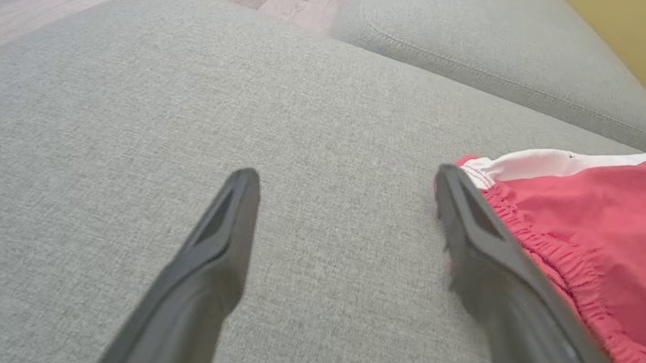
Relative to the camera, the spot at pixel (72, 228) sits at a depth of 0.216 m.
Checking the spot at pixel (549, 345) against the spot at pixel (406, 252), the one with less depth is the spot at pixel (549, 345).
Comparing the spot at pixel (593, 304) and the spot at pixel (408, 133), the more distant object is the spot at pixel (408, 133).
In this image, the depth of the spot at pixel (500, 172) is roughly 0.275 m.
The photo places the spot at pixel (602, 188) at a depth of 0.314 m.
